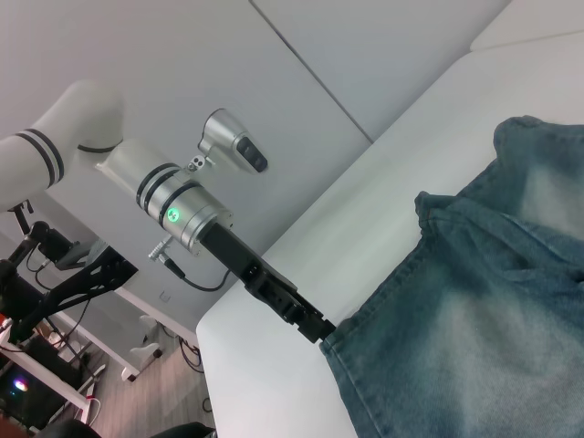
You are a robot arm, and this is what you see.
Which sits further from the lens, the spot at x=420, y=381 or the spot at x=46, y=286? That would be the spot at x=46, y=286.
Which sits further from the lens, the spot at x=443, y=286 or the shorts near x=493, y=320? That would be the spot at x=443, y=286.
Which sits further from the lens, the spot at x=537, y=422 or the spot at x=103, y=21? That would be the spot at x=103, y=21.
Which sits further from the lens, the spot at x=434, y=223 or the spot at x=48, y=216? That would be the spot at x=48, y=216.
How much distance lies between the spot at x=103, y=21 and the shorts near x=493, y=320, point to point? About 612 millimeters apart.
